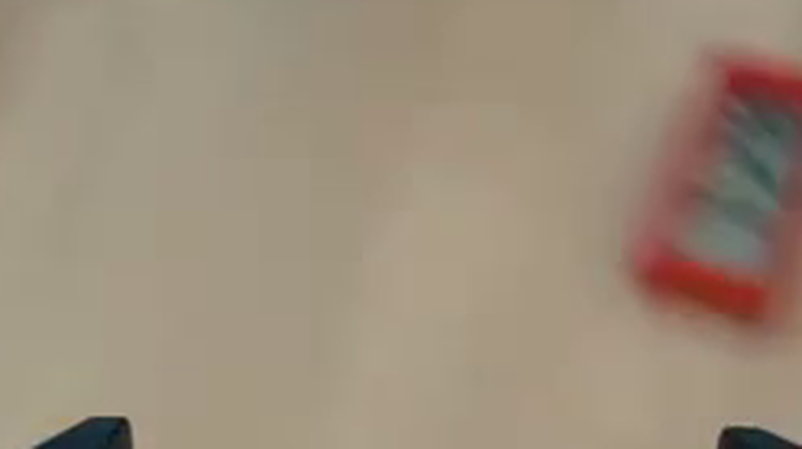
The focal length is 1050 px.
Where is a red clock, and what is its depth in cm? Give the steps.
Location: (751, 166)
Edge pixels: (699, 305), (786, 65)
Span in pixels = sqrt((786 - 699)^2 + (305 - 65)^2) = 255 px
True span ≈ 6.4 cm
Distance = focal length * true span / span in pixels = 1050 * 6.4 / 255 = 26.4 cm
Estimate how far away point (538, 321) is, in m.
0.266
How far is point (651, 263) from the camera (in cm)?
25.0
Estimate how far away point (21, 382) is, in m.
0.301
